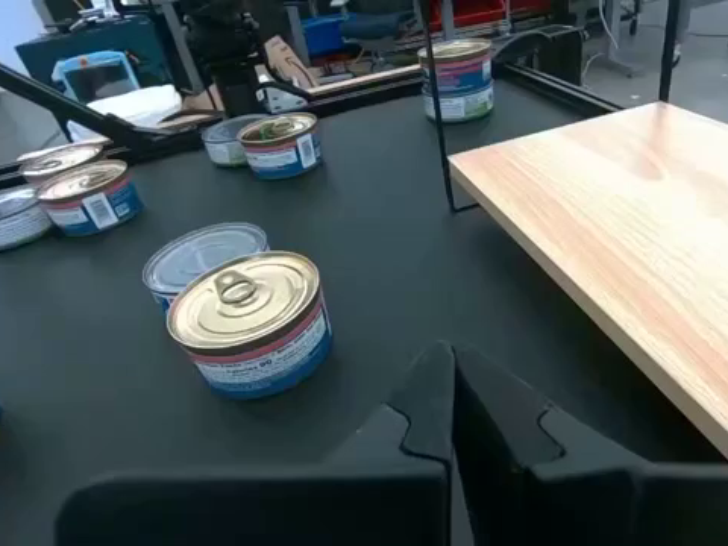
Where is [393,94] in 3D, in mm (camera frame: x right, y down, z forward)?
(44, -256, 704)

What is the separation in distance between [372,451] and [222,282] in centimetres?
25.6

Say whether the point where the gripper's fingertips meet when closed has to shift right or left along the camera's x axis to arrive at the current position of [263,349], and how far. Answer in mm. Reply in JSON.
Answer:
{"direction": "left", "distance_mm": 71}

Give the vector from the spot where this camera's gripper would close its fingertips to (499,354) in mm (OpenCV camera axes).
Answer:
(54, 25, 154)

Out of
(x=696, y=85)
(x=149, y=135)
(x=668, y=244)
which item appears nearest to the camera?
(x=668, y=244)

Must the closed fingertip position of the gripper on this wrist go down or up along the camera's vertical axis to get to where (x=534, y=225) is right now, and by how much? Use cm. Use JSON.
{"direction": "up", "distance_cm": 4.8}

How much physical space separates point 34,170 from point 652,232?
605 mm

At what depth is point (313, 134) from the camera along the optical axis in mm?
523

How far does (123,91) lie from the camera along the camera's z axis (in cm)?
247.1

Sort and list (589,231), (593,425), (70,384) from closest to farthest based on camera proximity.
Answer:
(593,425), (589,231), (70,384)

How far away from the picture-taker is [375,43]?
347.4 centimetres

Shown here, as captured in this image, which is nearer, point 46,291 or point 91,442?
point 91,442

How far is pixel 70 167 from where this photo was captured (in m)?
0.552

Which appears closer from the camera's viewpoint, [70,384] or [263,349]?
[263,349]

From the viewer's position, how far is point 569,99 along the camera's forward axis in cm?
56.1

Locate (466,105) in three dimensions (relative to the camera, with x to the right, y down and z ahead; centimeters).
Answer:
(11.8, -19.2, 55.5)

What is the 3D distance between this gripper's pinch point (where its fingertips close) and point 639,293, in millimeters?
154

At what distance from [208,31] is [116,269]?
32.4cm

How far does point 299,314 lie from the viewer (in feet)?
0.855

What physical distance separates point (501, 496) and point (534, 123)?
54.2 cm

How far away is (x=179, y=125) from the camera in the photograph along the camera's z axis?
695 millimetres

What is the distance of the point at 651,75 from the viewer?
9.791 ft

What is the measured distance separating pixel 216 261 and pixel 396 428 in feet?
0.988

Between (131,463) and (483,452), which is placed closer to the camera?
(483,452)

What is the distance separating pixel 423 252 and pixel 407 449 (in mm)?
307

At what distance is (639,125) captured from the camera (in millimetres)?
365

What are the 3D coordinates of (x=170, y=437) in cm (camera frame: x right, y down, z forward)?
(-9.9, 8.5, 26.2)
